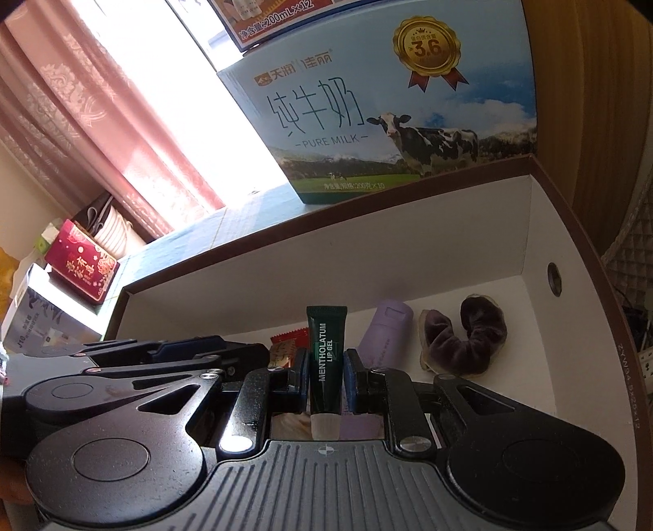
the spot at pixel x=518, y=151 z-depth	7.3 inches.
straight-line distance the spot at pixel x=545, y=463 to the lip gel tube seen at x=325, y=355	3.9 inches.
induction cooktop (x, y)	Not in this picture.
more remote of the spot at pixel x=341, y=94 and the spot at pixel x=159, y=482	The spot at pixel x=341, y=94.
